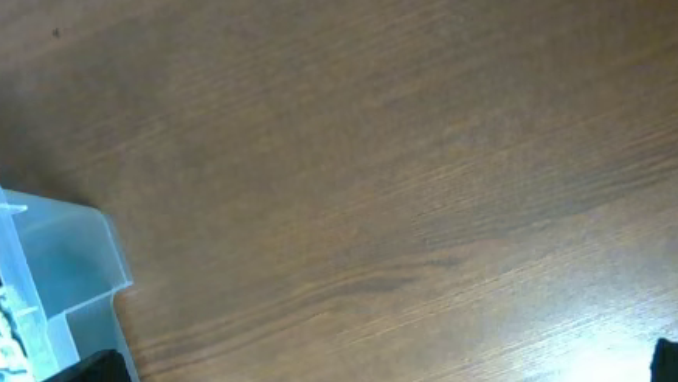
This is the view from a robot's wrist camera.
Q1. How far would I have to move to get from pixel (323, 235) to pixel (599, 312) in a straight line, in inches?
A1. Estimated: 8in.

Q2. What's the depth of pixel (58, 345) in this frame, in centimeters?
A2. That's 27cm.

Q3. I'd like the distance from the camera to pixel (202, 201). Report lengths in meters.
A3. I'd say 0.40m.

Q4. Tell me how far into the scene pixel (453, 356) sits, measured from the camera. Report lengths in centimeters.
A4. It's roughly 37cm from the lens.

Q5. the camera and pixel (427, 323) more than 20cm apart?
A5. Yes.

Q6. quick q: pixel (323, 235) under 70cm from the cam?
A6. Yes.

